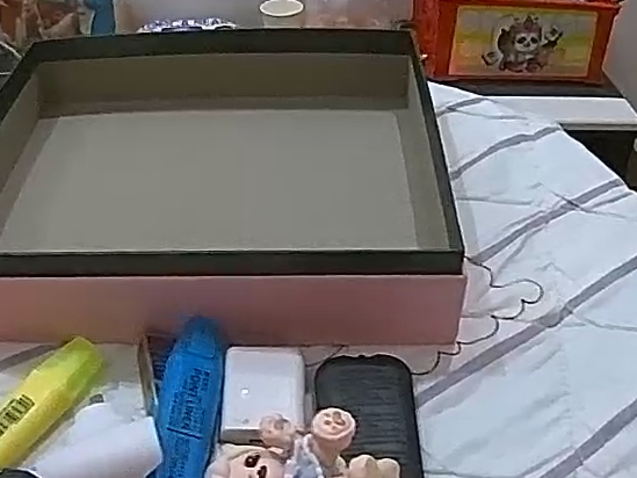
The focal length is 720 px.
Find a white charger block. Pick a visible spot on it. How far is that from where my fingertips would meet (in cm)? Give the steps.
Where the fingertips would meet: pixel (357, 475), depth ≈ 12.9 cm
White charger block: pixel (262, 381), depth ≈ 31.8 cm
Forward = object depth - fingertip depth = 31.8 - 12.9 = 18.9 cm
Right of the fingertips ≈ -4.1 cm
Down from the fingertips ≈ 1.0 cm
Total distance = sqrt(forward^2 + right^2 + down^2) = sqrt(18.9^2 + (-4.1)^2 + 1.0^2) = 19.4 cm
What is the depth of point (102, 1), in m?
1.095
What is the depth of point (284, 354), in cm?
33.0
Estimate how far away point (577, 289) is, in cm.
38.6
